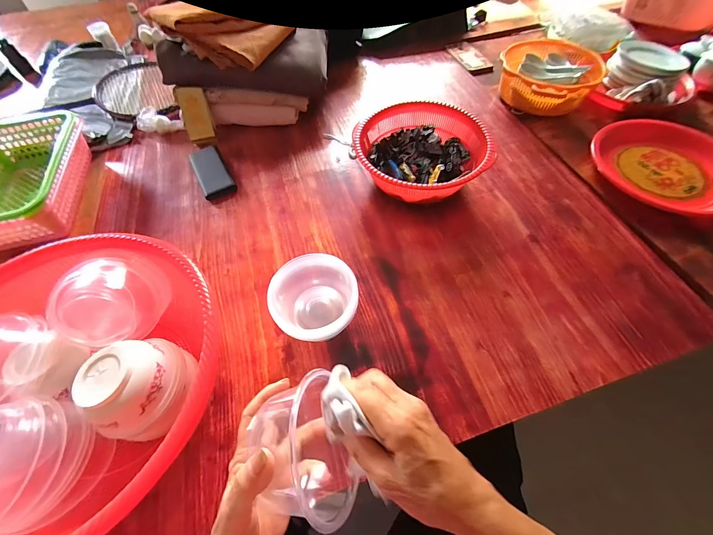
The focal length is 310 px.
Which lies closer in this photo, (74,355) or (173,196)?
(74,355)

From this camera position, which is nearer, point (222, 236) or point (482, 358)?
point (482, 358)

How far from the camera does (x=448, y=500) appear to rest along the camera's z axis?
7.95 inches

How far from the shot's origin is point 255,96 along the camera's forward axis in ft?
2.263

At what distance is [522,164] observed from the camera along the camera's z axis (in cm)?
61.7

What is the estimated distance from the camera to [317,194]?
23.68 inches

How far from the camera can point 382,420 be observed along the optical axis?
8.78 inches

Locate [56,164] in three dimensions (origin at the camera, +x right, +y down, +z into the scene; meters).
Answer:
(-0.540, -0.186, 0.557)

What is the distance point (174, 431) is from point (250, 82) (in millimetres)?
674

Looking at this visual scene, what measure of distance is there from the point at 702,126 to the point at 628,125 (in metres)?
0.364

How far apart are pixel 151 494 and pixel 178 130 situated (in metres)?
0.718

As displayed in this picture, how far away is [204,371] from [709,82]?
1174 mm

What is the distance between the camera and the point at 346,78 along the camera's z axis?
841 millimetres

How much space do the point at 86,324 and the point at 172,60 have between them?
55.0 cm

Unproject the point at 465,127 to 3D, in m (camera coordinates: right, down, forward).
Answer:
(0.205, -0.263, 0.583)

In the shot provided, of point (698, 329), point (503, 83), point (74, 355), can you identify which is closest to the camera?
point (74, 355)

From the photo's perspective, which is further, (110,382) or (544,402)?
(544,402)

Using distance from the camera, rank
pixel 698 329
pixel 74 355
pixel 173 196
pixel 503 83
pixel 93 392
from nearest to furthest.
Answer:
pixel 93 392 → pixel 74 355 → pixel 698 329 → pixel 173 196 → pixel 503 83

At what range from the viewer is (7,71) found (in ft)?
2.996

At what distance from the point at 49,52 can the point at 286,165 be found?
896mm

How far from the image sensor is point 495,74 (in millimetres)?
813

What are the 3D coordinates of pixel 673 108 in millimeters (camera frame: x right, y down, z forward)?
(672, -337, 655)

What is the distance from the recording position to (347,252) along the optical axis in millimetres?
528
